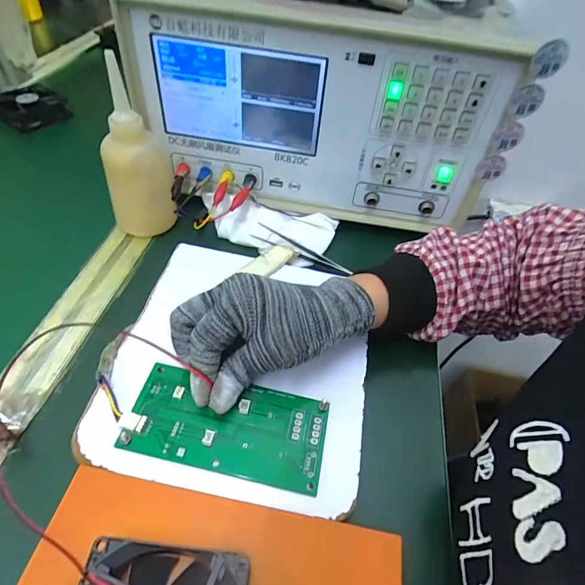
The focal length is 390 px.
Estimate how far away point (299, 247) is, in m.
0.394
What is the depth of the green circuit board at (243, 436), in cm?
27.1
